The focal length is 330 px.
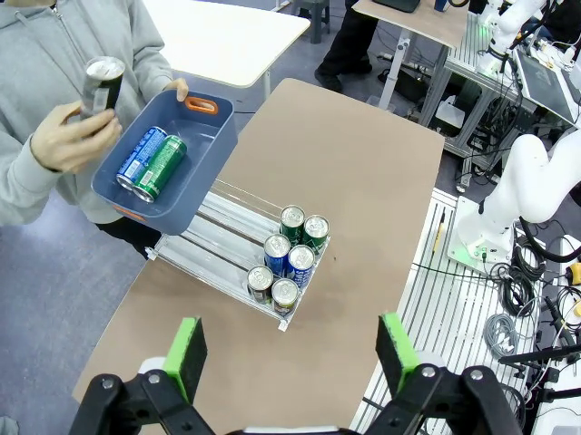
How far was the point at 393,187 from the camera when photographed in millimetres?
888

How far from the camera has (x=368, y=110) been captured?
3.381 feet

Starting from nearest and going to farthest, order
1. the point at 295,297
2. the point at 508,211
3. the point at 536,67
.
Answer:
the point at 295,297 → the point at 508,211 → the point at 536,67

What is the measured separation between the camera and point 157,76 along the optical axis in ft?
2.230

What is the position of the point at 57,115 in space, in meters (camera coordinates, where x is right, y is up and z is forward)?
(-0.343, 0.154, 0.375)

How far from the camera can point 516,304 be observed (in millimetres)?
854

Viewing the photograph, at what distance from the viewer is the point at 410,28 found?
4.546ft

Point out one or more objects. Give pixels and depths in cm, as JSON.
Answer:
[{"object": "green can", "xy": [162, 162], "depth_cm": 58.2}, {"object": "blue can", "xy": [141, 157], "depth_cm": 57.7}]

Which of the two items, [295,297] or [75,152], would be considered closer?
[75,152]

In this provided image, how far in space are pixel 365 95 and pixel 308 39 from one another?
0.907m

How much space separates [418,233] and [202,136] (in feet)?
1.929

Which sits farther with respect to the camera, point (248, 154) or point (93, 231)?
point (93, 231)

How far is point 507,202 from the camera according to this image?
73.8 cm

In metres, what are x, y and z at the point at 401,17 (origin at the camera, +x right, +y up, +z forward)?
(0.586, 1.080, 1.439)

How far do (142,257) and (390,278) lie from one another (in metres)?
1.424

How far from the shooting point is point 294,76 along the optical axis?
8.112ft

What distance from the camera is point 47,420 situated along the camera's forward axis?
1173mm

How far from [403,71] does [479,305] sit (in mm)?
2323
